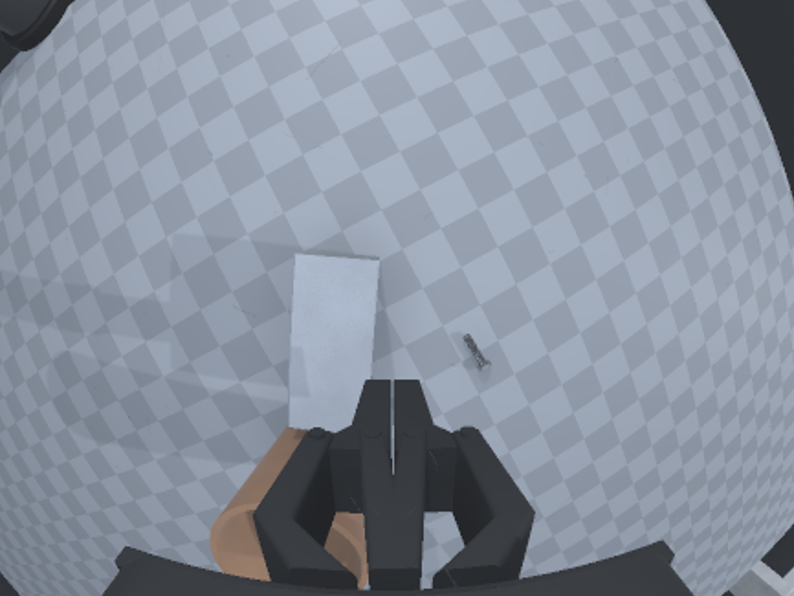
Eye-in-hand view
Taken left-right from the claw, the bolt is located 52 mm to the right.
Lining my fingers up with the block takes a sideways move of 27 mm to the left.
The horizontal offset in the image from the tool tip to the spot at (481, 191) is 54 mm to the right.
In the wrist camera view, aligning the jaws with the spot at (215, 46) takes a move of 120 mm to the left and 193 mm up.
